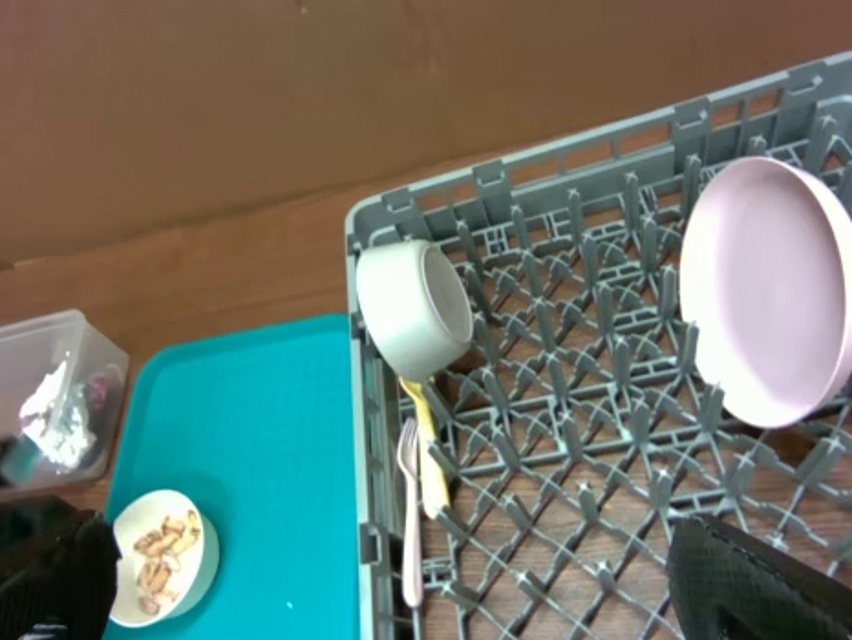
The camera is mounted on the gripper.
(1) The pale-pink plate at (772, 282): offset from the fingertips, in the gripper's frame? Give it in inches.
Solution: Measured from the fingertips in the tool frame, the pale-pink plate at (772, 282) lies 10.5 in right, 2.9 in down and 12.6 in forward.
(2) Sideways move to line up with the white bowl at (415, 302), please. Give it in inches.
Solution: I need to move sideways to line up with the white bowl at (415, 302), and the move is 0.6 in right.
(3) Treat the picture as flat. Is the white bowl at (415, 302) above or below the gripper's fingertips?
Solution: The white bowl at (415, 302) appears above the gripper's fingertips in the picture.
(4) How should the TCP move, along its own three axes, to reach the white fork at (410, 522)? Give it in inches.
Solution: The hand-frame displacement from the fingertips to the white fork at (410, 522) is 0.5 in right, 11.2 in down and 12.3 in forward.
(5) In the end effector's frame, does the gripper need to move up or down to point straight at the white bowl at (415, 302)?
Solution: In the end effector's frame, the vertical direction toward the white bowl at (415, 302) is down.
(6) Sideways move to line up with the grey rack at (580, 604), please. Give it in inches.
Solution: I need to move sideways to line up with the grey rack at (580, 604), and the move is 5.5 in right.
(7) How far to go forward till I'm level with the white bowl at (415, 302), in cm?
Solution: Along where the gripper points, the separation between its tips and the white bowl at (415, 302) is 32.9 cm.
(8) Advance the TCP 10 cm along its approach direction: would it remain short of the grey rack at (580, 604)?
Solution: yes
